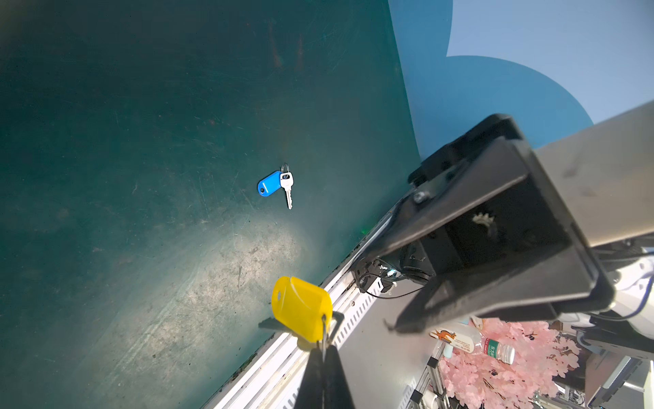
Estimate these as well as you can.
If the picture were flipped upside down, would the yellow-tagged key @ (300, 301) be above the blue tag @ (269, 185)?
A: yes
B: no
A
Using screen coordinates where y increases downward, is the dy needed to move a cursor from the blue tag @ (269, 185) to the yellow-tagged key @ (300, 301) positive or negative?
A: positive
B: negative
A
